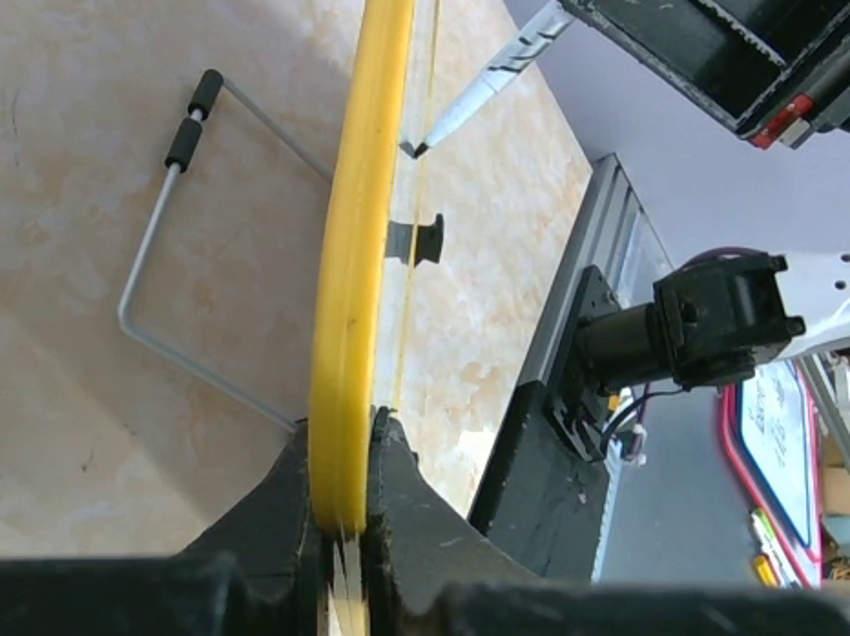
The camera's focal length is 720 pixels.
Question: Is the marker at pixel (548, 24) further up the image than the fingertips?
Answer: Yes

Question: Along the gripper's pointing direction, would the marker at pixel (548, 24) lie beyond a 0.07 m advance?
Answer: Yes

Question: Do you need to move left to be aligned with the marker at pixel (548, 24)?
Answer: No

